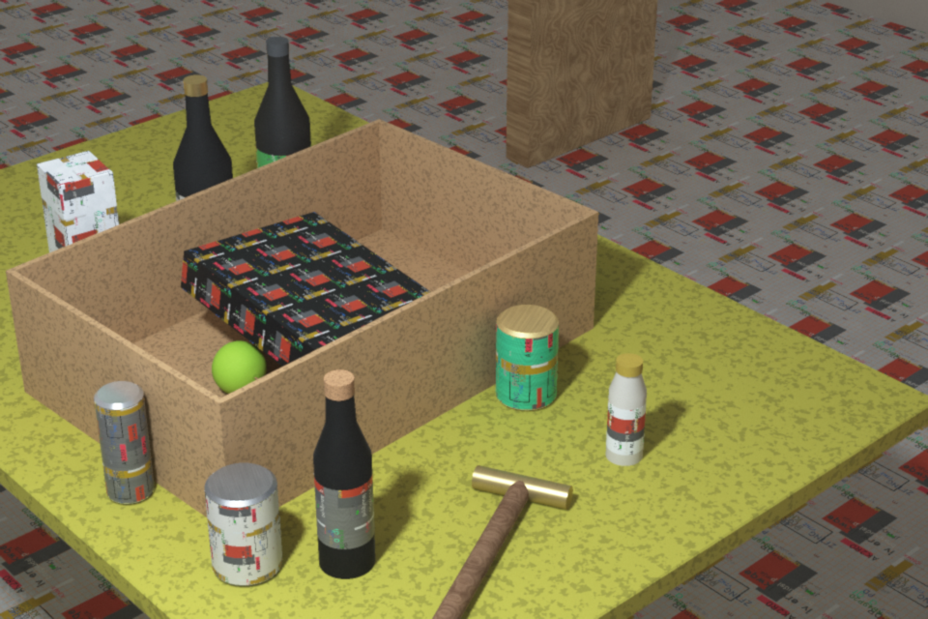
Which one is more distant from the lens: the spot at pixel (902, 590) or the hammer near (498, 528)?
the spot at pixel (902, 590)
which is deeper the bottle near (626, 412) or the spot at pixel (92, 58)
the spot at pixel (92, 58)
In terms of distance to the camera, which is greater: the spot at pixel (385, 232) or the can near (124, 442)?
the spot at pixel (385, 232)
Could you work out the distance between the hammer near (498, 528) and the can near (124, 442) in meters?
0.41 metres
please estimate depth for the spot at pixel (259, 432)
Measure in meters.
1.82 metres
